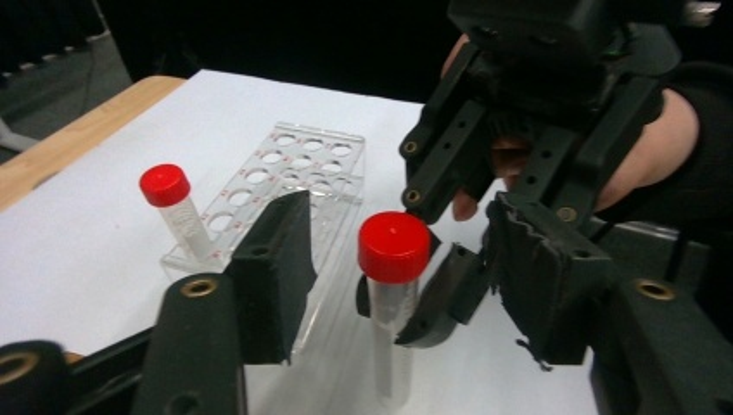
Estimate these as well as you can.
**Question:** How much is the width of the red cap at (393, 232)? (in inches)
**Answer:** 0.8 in.

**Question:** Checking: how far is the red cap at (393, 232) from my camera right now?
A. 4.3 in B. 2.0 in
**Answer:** A

